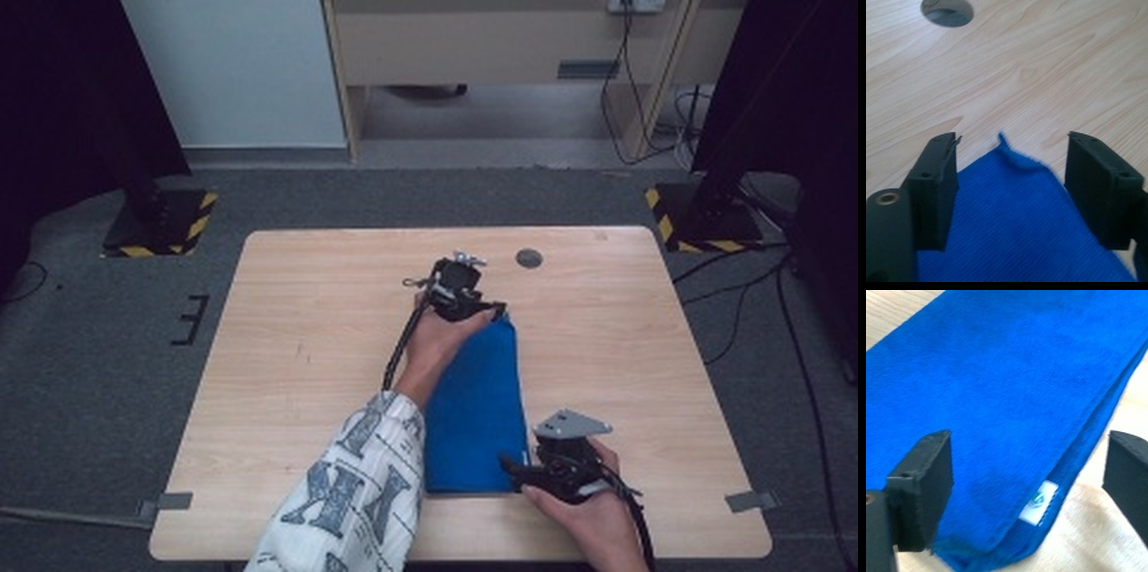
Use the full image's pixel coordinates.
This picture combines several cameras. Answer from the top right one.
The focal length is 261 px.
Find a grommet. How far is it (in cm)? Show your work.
Pixel: (947, 7)
Endpoints: (921, 10), (973, 10)
Size in the image = 973 − 921 = 52 px
Actual size ≈ 4.9 cm
Depth = focal length × actual size ÷ size in the image = 261 × 4.9 ÷ 52 = 24.6 cm
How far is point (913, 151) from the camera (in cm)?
17.1
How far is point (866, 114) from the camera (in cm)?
17.7
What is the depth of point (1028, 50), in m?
0.24
